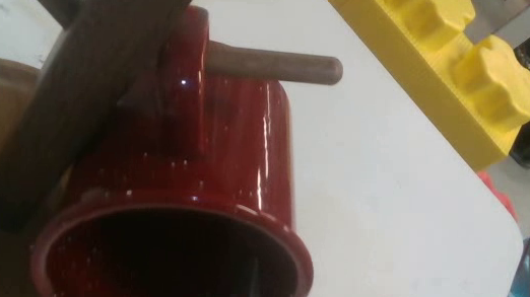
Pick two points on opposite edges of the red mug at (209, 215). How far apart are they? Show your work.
Actual span ≈ 9.1 cm
Endpoints: (99, 139), (310, 286)
Span in pixels = √((310 - 99)² + (286 - 139)²) = 257 px
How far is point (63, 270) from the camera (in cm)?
23.0
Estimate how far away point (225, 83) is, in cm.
23.0
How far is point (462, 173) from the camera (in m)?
0.541
